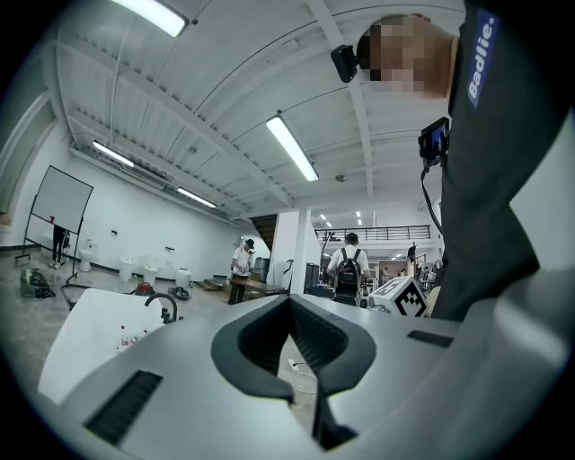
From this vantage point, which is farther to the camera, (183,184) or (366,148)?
(183,184)

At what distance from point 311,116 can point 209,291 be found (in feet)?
16.497

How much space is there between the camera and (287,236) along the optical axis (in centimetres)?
409.4

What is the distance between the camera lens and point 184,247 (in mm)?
4034

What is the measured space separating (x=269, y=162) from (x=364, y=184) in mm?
1959

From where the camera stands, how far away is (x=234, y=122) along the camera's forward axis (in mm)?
1575

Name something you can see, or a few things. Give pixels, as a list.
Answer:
- faucet (165,307)

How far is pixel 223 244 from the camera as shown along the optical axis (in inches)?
209.67

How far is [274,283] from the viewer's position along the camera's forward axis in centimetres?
362.1

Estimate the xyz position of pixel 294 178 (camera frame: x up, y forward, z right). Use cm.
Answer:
(110.2, 274.9, 11.9)

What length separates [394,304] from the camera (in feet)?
0.488

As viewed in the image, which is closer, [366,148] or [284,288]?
[366,148]

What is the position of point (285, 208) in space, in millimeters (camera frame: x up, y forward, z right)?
(601, 3722, -93)

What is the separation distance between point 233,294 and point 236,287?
7.37 inches

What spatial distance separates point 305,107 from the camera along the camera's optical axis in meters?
1.297

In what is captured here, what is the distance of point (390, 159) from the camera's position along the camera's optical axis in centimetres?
174.8

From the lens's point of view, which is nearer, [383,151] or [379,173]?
[383,151]

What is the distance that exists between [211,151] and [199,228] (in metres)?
3.325
